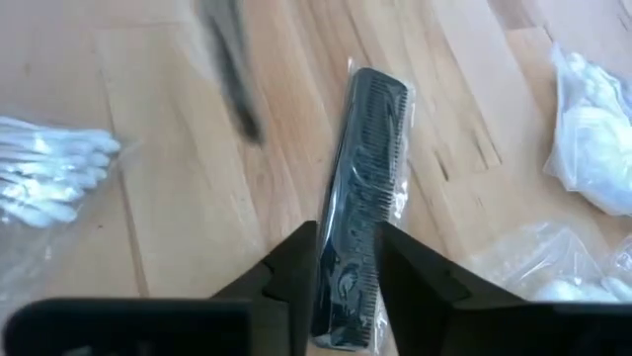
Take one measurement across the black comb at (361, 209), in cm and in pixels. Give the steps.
Physical size ≈ 2.9 cm
Edges: (325, 203), (388, 215)
Size in the image = √((388 - 325)² + (215 - 203)²) = 64 px
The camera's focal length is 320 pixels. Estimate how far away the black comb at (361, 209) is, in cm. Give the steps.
Distance from the camera = focal length × physical size / size in the image = 320 × 2.9 / 64 = 14.5 cm
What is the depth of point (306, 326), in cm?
8.1
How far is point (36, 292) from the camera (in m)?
0.10
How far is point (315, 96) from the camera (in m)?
0.15
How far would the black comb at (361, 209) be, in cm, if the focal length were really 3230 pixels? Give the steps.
Distance from the camera = focal length × physical size / size in the image = 3230 × 2.9 / 64 = 146.4 cm
